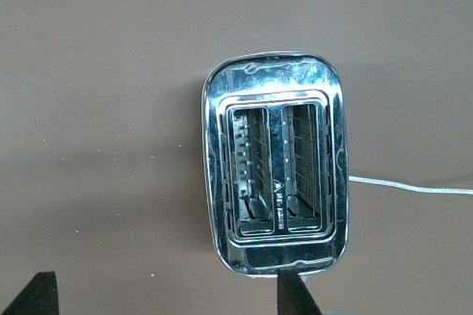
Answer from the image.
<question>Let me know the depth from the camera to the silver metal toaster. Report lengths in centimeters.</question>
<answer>40.0 cm.</answer>
